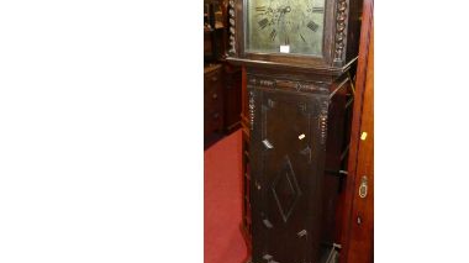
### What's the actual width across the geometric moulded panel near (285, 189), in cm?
12.0 centimeters

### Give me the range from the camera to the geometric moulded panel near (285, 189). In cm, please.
187.3 centimeters

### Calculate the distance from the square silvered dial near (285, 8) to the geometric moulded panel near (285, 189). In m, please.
0.709 meters

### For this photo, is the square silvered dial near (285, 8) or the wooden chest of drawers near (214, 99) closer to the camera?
the square silvered dial

